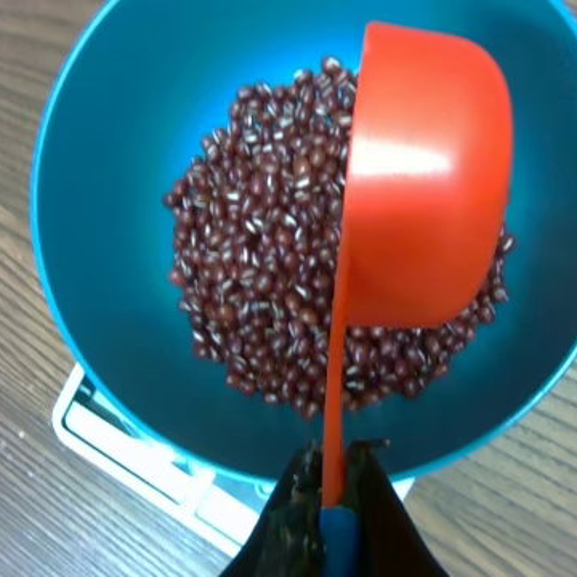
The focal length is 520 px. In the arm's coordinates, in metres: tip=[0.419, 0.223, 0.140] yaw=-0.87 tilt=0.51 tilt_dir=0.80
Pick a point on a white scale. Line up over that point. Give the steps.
White scale: at (212, 502)
Where the gripper would land: (362, 407)
Error right in the picture ≈ -0.066 m
Error up in the picture ≈ -0.049 m
Picture right, in the arm's axes = (cos(yaw), sin(yaw)) = (cos(-0.87), sin(-0.87)) = (0.645, -0.764)
Picture up, in the arm's axes = (-sin(yaw), cos(yaw)) = (0.764, 0.645)
Move = error right × picture right + error up × picture up = -0.066 × (0.645, -0.764) + (-0.049) × (0.764, 0.645) = (-0.080, 0.019) m
Target = tip + move = (0.419, 0.223) + (-0.080, 0.019) = (0.339, 0.242) m
Distance to move = √((-0.080)² + 0.019²) = 0.082 m
Already lined up (within 0.02 m)? 0.082 ≥ 0.02, so no
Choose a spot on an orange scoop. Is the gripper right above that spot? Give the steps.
Orange scoop: at (433, 114)
Where the gripper would land: (362, 407)
Error right in the picture ≈ 0.015 m
Error up in the picture ≈ 0.061 m
Picture right, in the arm's axes = (cos(yaw), sin(yaw)) = (cos(-0.87), sin(-0.87)) = (0.645, -0.764)
Picture up, in the arm's axes = (-sin(yaw), cos(yaw)) = (0.764, 0.645)
Move = error right × picture right + error up × picture up = 0.015 × (0.645, -0.764) + 0.061 × (0.764, 0.645) = (0.056, 0.028) m
Target = tip + move = (0.419, 0.223) + (0.056, 0.028) = (0.475, 0.251) m
Distance to move = √(0.056² + 0.028²) = 0.063 m
Lined up (within 0.02 m)? 0.063 ≥ 0.02, so no
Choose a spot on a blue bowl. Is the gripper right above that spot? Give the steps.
Blue bowl: at (165, 55)
Where the gripper would land: (362, 407)
Error right in the picture ≈ -0.066 m
Error up in the picture ≈ 0.117 m
Picture right, in the arm's axes = (cos(yaw), sin(yaw)) = (cos(-0.87), sin(-0.87)) = (0.645, -0.764)
Picture up, in the arm's axes = (-sin(yaw), cos(yaw)) = (0.764, 0.645)
Move = error right × picture right + error up × picture up = -0.066 × (0.645, -0.764) + 0.117 × (0.764, 0.645) = (0.047, 0.126) m
Target = tip + move = (0.419, 0.223) + (0.047, 0.126) = (0.466, 0.349) m
Distance to move = √(0.047² + 0.126²) = 0.134 m
Lined up (within 0.02 m)? 0.134 ≥ 0.02, so no
